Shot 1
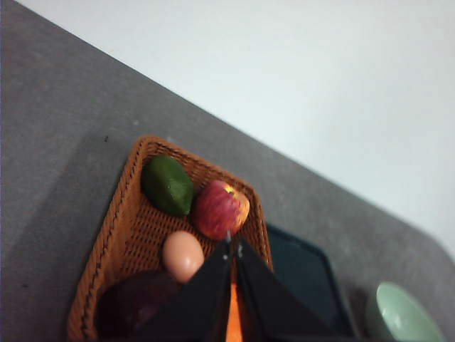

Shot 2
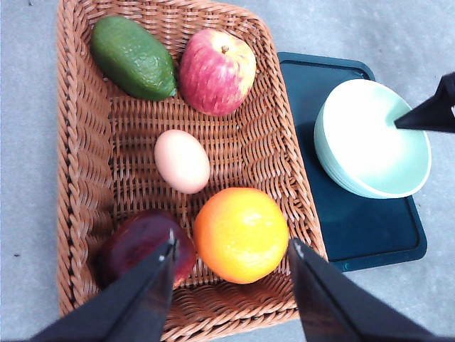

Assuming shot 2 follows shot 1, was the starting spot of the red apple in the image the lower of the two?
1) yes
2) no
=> 1
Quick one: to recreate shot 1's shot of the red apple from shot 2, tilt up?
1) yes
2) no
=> 1
